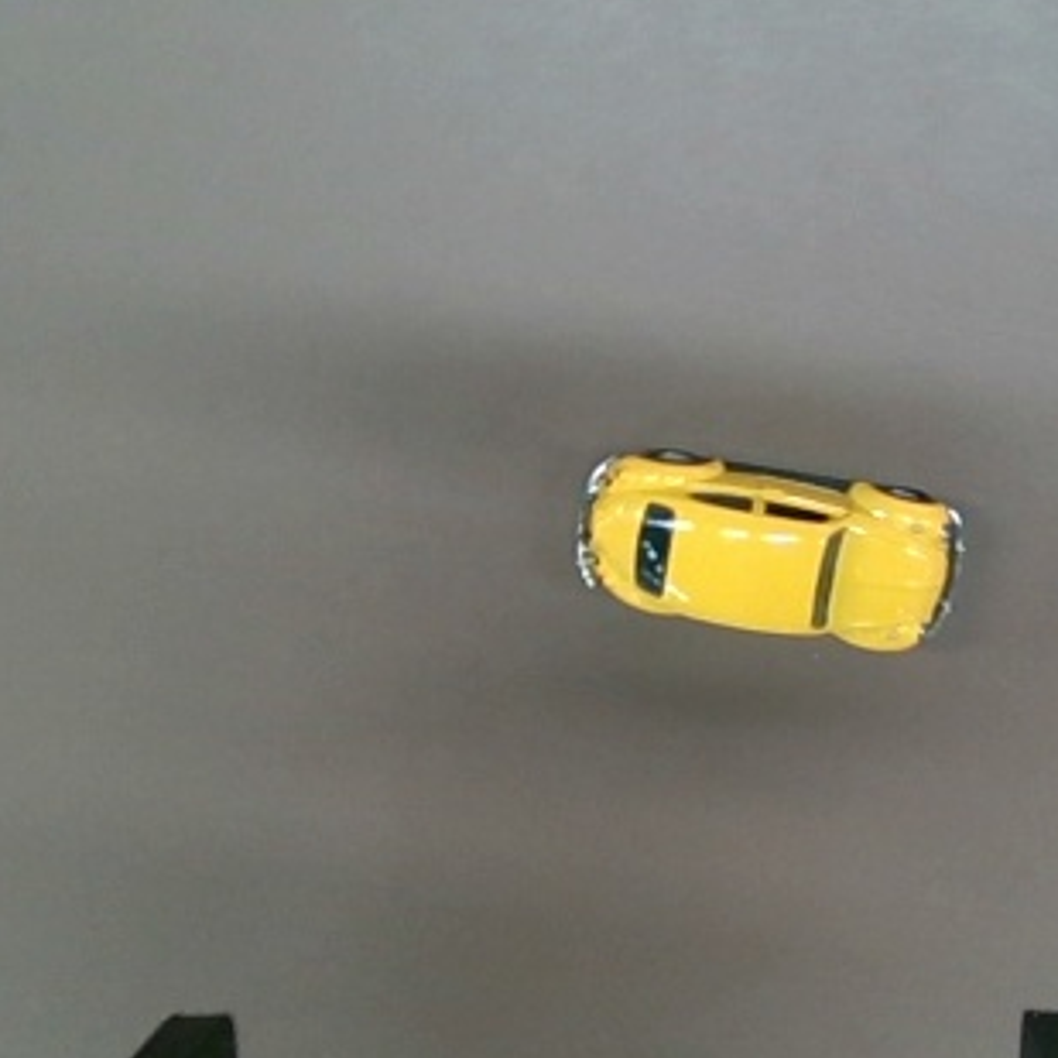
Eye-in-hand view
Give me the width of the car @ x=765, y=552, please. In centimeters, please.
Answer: 4.6
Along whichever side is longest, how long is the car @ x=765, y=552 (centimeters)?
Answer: 10.9
